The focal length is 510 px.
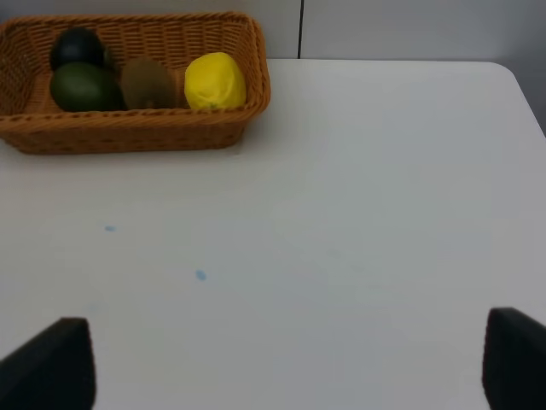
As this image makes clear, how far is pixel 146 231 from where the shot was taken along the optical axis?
1.407ft

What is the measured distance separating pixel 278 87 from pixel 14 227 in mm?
299

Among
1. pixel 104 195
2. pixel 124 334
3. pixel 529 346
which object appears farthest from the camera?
pixel 104 195

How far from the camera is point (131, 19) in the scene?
531mm

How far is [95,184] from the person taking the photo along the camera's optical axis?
462 millimetres

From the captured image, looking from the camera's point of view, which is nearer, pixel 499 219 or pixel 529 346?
pixel 529 346

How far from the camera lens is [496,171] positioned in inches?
19.03

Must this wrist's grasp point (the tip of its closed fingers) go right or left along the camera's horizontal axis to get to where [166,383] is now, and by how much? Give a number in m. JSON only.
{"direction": "left", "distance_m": 0.074}

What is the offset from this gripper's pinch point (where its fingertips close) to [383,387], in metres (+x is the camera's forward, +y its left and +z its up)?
(0.225, -0.070, -0.088)

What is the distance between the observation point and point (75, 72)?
474mm

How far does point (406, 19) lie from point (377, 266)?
302 mm

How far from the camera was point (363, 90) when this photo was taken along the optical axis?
1.857 ft

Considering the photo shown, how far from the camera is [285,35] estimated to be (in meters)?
0.58

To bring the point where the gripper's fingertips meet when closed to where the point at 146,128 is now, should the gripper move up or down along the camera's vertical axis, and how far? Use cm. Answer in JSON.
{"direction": "up", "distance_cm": 9.9}

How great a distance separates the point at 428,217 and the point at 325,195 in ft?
0.30

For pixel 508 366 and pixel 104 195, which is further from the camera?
pixel 104 195

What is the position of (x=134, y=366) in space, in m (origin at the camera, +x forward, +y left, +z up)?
(0.351, 0.093, -0.107)

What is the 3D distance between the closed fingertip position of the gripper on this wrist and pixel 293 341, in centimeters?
25.4

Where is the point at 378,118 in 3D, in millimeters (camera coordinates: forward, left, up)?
(534, -110, 93)

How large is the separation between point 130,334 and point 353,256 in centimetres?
18.1

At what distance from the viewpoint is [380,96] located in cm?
55.8

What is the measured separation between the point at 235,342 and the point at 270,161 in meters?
0.19

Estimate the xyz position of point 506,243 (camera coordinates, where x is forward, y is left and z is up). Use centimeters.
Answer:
(42.7, -19.3, -2.9)

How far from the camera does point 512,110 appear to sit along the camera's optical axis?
1.788 ft

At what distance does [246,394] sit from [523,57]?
0.50 m

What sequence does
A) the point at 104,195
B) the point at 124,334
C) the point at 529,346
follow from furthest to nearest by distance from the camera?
the point at 104,195 > the point at 124,334 > the point at 529,346
